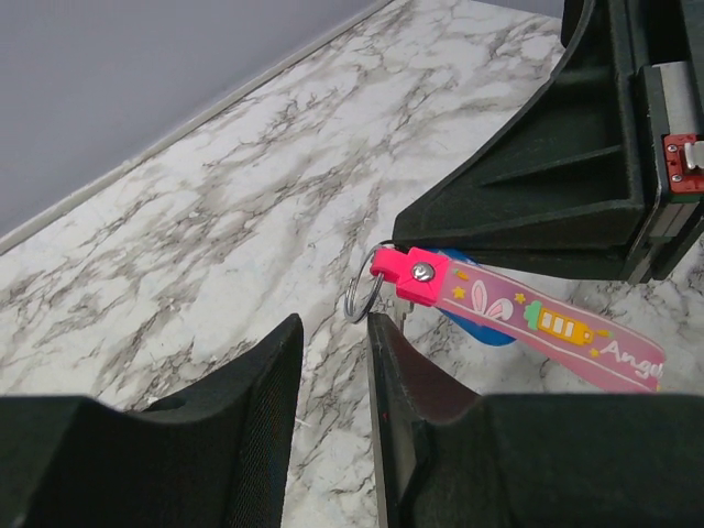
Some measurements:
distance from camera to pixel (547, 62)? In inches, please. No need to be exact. 20 inches.
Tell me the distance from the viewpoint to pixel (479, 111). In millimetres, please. 473 millimetres.
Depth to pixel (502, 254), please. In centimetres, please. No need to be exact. 16 centimetres.
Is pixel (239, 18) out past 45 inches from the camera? No.
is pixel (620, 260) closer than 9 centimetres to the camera No.
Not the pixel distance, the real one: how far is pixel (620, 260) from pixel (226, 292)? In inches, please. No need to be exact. 13 inches.
